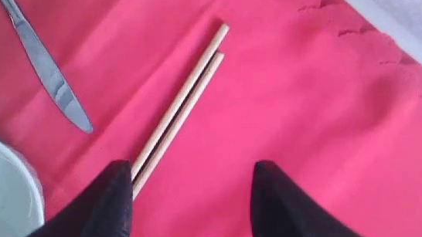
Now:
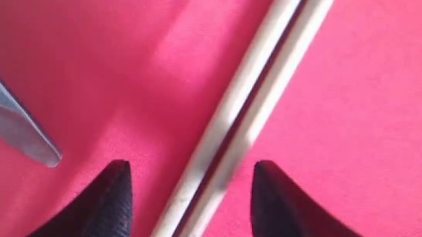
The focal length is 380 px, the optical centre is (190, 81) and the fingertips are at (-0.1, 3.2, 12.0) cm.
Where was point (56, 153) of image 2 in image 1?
[90, 126]
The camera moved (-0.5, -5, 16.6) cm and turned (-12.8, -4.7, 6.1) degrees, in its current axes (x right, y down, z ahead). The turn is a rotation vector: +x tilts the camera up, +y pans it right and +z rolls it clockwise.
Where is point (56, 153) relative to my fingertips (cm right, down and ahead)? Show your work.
Same point in image 1: (90, 126)
Lens distortion: small
With the camera's turn undone = (90, 126) rotated by (12.8, 4.7, -6.1) degrees = (124, 49)
Disparity in y = 49 − 153 = -104 px
Pixels from centre = 49 − 81 = -32 px
Depth = (focal length × move down − pixels from centre × move ahead) / disparity = (380 × (-5) − (-32) × 16.6) / (-104) = (-1900 − (-531.2)) / (-104) = -1368.8 / (-104) = 13.2 cm
Right of the camera = (x − centre x) × depth / focal length = (56 − 190) × 13.2 / 380 = -4.7 cm
Down from the camera = (y − centre y) × depth / focal length = (153 − 81) × 13.2 / 380 = 2.5 cm
Offset = (right, down, depth) − fingertips = (-4.7, 2.5, 13.2) − (-0.1, 3.2, 12.0) = (-4.6, -0.7, 1.2) cm
Would the fingertips close on that exact spot? maybe
